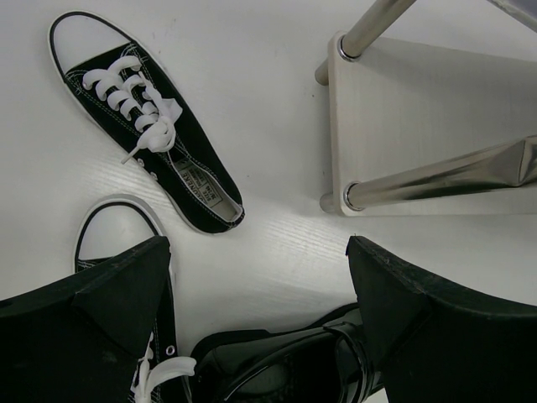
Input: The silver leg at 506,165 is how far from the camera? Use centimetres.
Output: 17.6
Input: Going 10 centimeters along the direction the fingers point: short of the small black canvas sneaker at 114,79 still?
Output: Yes
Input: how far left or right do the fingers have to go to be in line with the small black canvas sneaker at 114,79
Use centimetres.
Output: 13.2 to the left
